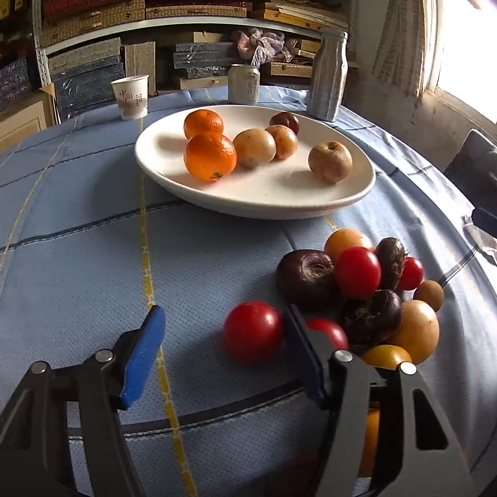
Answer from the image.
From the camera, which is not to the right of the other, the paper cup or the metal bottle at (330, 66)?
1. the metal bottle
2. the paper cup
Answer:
2.
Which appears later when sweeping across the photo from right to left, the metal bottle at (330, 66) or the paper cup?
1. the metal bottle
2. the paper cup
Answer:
2.
